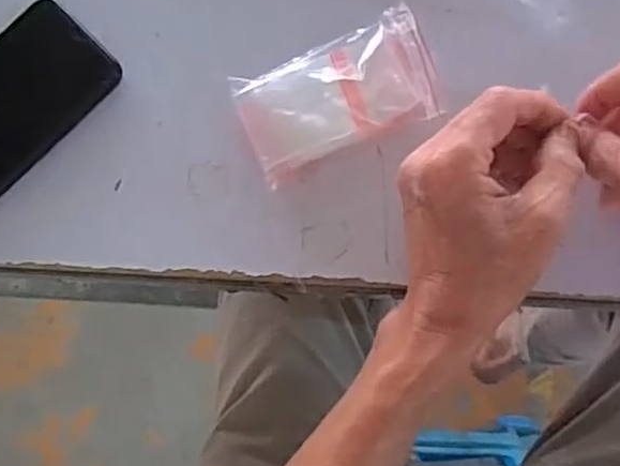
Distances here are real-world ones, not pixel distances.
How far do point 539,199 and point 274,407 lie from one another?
0.262m

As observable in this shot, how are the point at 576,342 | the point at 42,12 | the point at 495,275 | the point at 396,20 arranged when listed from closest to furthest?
the point at 495,275
the point at 396,20
the point at 42,12
the point at 576,342

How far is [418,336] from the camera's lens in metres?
0.339

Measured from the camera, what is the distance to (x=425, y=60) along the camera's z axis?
391mm

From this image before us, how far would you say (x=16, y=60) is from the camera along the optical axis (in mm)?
426

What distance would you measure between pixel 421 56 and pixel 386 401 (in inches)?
7.54

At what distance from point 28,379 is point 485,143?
3.528 feet

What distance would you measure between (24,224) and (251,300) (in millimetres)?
184

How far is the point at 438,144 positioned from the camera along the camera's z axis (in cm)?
33.0

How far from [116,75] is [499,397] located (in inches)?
32.96

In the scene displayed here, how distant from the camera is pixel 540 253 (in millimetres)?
325

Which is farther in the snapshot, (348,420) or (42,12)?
(42,12)

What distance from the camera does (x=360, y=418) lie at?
0.336 metres

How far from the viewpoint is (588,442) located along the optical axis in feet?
1.691

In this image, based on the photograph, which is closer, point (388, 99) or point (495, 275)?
point (495, 275)

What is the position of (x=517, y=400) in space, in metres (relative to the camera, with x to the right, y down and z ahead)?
(0.323, 0.259, 1.067)

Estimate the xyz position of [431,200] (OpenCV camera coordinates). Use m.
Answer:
(0.058, -0.015, 0.328)

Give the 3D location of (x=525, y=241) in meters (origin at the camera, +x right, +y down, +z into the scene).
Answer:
(0.101, 0.004, 0.322)

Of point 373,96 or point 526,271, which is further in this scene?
point 373,96

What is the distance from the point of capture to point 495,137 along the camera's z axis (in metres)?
0.327

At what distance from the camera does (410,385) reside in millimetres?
332

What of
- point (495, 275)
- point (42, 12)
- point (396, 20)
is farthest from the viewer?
point (42, 12)

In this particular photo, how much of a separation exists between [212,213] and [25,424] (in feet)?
3.108
